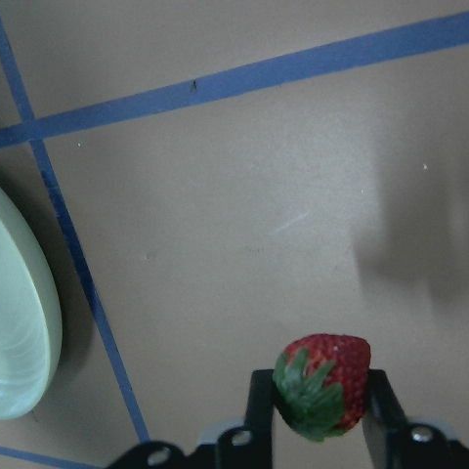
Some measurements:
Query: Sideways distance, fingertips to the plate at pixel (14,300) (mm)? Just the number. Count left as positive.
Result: 177
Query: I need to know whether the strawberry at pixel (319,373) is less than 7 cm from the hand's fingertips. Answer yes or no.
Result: Yes.
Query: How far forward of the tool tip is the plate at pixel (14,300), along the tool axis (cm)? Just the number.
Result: 11.3
